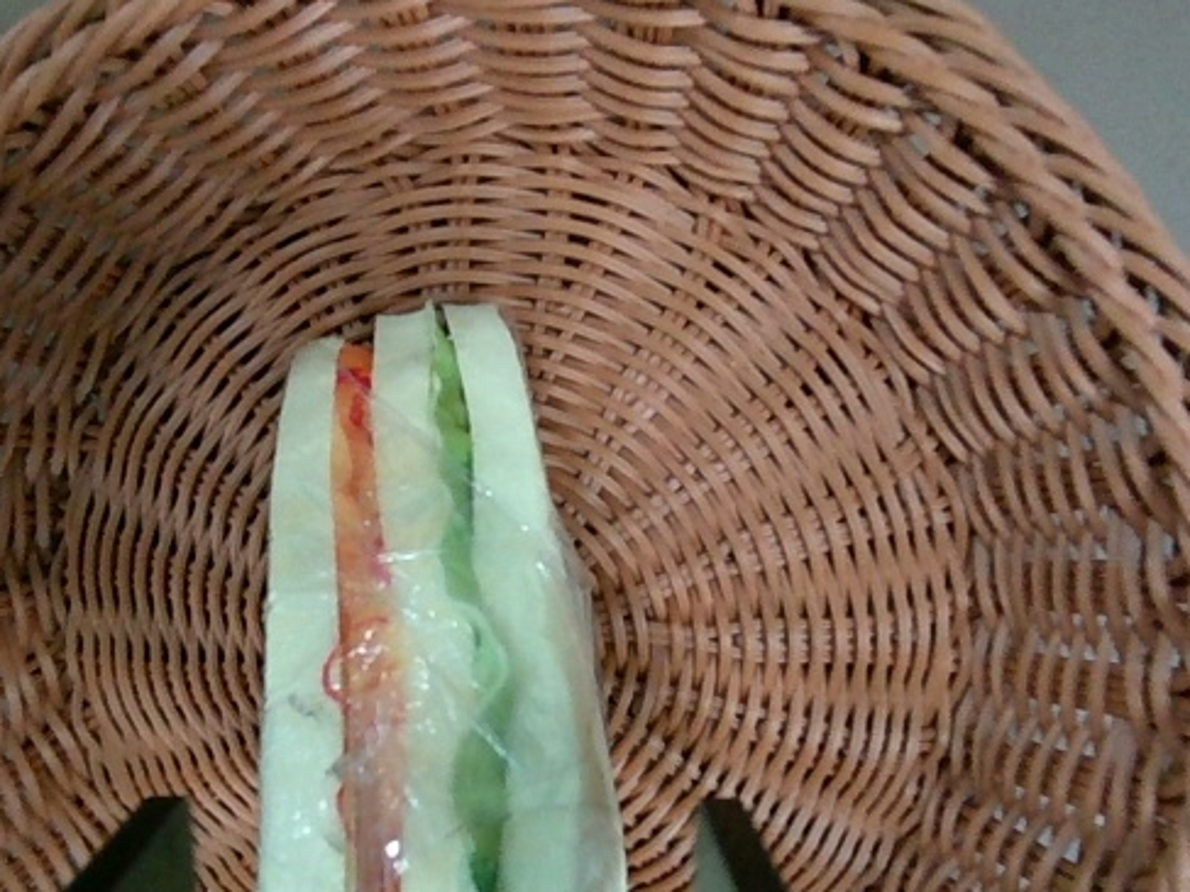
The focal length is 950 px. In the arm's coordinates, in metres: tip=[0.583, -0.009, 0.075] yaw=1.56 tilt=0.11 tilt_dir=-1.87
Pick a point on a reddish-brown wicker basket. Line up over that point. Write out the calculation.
Reddish-brown wicker basket: at (883, 409)
Spot straight below the gripper: (452, 822)
Gap right in the image ≈ 0.084 m
Gap up in the image ≈ 0.069 m
Image right, in the arm's axes = (cos(yaw), sin(yaw)) = (cos(1.56), sin(1.56)) = (0.011, 1.000)
Image up, in the arm's axes = (-sin(yaw), cos(yaw)) = (-1.000, 0.011)
Move = gap right · image right + gap up · image up = 0.084 · (0.011, 1.000) + 0.069 · (-1.000, 0.011) = (-0.068, 0.085) m
New position = tip + move = (0.583, -0.009) + (-0.068, 0.085) = (0.515, 0.076) m
Distance to move = √((-0.068)² + 0.085²) = 0.109 m
Lined up before moving (within 0.02 m)? 0.109 ≥ 0.02, so no
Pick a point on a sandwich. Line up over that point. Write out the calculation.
Sandwich: at (431, 727)
Spot straight below the gripper: (452, 822)
Gap right in the image ≈ 0.001 m
Gap up in the image ≈ 0.025 m
Image right, in the arm's axes = (cos(yaw), sin(yaw)) = (cos(1.56), sin(1.56)) = (0.011, 1.000)
Image up, in the arm's axes = (-sin(yaw), cos(yaw)) = (-1.000, 0.011)
Move = gap right · image right + gap up · image up = 0.001 · (0.011, 1.000) + 0.025 · (-1.000, 0.011) = (-0.025, 0.001) m
New position = tip + move = (0.583, -0.009) + (-0.025, 0.001) = (0.558, -0.008) m
Distance to move = √((-0.025)² + 0.001²) = 0.025 m
Lined up before moving (within 0.02 m)? 0.025 ≥ 0.02, so no
